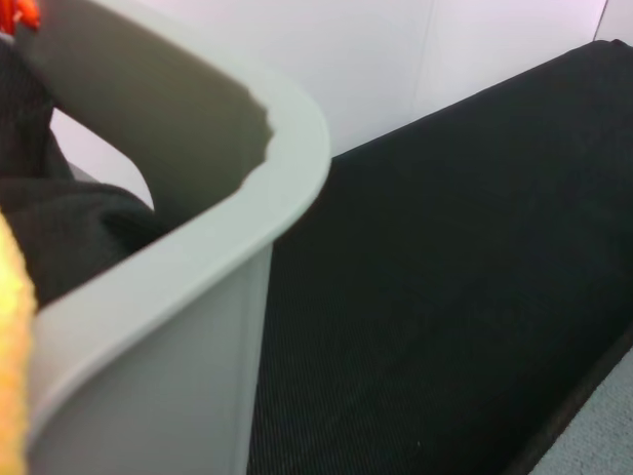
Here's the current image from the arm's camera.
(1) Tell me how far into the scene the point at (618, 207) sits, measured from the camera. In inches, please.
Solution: 18.7 inches.
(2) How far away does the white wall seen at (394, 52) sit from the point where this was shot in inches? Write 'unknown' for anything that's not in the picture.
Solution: 20.2 inches.
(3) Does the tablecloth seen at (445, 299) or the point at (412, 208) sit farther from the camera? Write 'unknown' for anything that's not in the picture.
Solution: The point at (412, 208).
